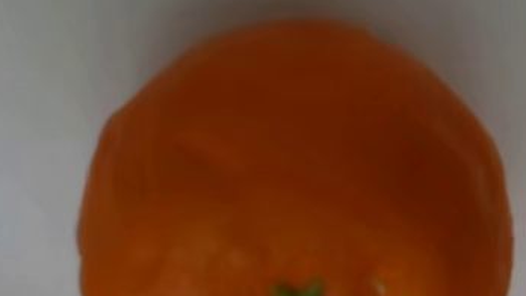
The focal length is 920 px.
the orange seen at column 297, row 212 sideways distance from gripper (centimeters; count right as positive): 1.4
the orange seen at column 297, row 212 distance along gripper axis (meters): 0.018
